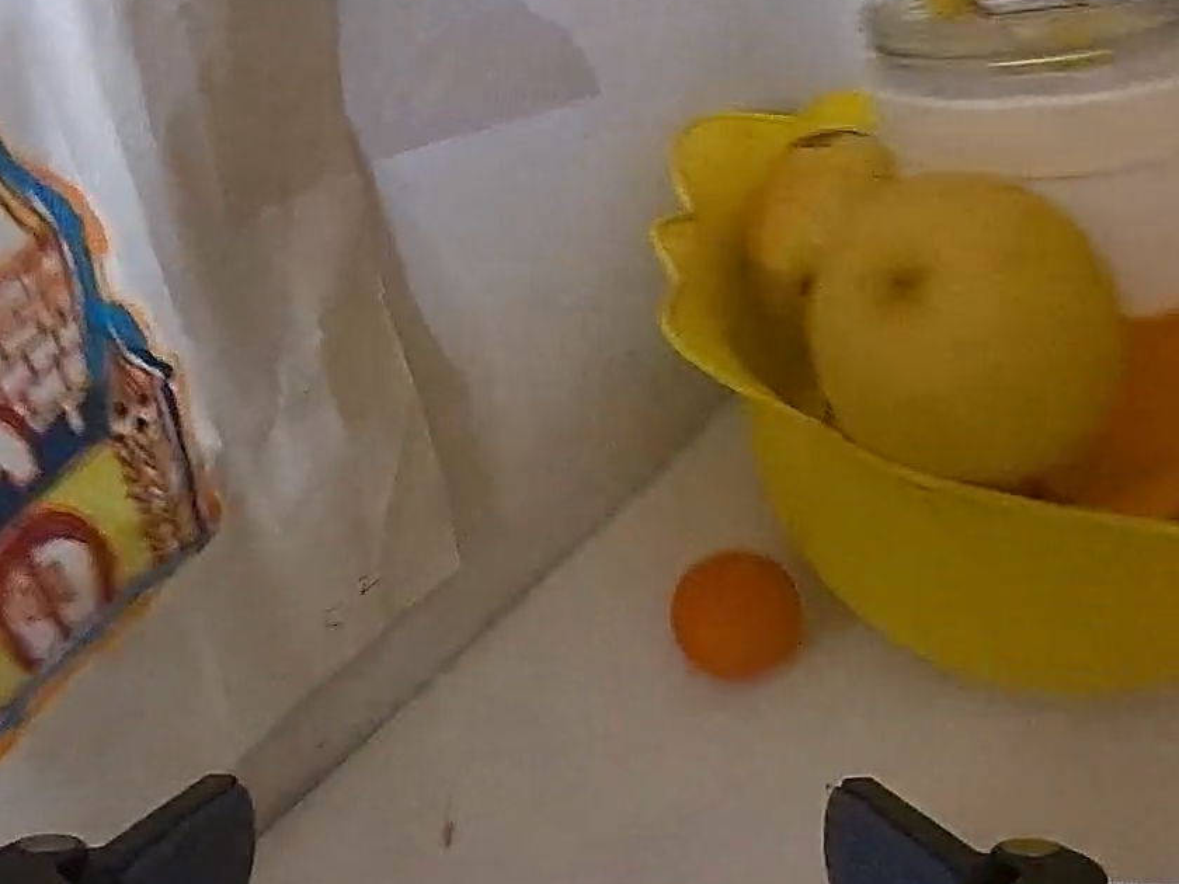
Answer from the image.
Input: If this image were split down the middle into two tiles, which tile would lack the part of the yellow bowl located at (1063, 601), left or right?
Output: Left.
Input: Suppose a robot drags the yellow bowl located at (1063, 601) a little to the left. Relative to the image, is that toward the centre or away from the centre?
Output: Toward the centre.
